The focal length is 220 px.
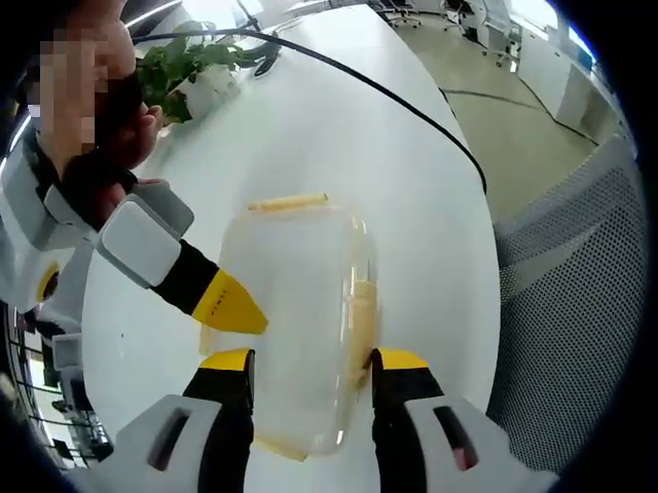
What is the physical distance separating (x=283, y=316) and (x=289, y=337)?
0.022 metres

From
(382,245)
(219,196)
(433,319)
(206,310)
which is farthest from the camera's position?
(219,196)

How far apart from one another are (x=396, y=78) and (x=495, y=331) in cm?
39.8

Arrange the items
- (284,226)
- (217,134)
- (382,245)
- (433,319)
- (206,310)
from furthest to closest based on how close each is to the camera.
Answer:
(217,134) > (284,226) > (382,245) > (433,319) > (206,310)

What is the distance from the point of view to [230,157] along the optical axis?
0.324 metres

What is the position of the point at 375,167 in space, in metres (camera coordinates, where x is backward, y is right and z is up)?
(-0.229, 0.060, 0.092)

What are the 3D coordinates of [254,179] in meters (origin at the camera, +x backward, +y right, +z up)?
(-0.284, -0.095, 0.098)

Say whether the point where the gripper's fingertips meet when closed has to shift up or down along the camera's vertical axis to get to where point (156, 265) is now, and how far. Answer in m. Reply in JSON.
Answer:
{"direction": "up", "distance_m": 0.044}

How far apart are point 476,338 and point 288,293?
0.187 m

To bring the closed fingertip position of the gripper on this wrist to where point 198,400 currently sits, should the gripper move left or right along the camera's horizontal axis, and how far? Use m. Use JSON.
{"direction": "left", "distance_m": 0.039}

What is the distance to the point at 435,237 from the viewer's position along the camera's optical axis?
0.185m

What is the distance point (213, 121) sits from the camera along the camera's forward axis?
416 millimetres

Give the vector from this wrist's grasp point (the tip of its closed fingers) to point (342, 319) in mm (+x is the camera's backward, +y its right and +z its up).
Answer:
(-65, 21, -14)

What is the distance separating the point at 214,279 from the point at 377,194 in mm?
182

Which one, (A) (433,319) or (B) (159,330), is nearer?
(A) (433,319)

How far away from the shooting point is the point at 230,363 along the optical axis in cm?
8.4

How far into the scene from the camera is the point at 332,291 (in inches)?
7.88

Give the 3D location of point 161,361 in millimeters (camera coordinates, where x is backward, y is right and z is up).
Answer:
(-242, -256, -179)

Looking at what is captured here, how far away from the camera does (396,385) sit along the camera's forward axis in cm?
6.4

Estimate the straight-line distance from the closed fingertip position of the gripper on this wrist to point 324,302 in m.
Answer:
0.075

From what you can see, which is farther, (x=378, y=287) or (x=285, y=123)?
(x=285, y=123)

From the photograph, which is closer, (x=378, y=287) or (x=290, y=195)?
(x=378, y=287)

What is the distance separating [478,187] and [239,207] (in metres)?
0.295

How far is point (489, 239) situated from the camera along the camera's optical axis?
165 millimetres

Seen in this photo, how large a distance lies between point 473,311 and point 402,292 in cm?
7.1

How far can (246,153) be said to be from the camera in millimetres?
313

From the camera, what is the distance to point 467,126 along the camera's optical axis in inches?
40.24
